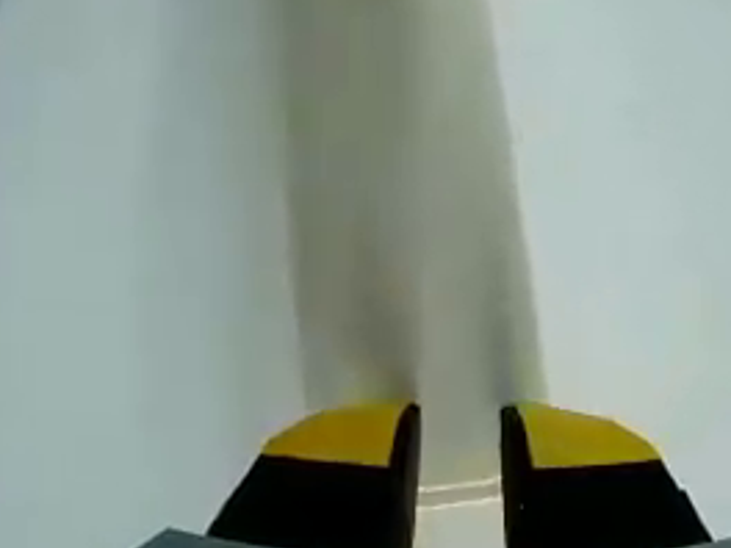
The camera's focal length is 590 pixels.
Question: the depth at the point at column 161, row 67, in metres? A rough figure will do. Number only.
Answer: 0.18

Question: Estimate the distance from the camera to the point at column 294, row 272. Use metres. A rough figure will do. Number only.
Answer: 0.17

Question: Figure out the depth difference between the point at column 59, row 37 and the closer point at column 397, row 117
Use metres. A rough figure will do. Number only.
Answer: 0.03

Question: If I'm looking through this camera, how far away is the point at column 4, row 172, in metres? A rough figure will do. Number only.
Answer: 0.18

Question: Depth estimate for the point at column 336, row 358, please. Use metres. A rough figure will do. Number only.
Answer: 0.16

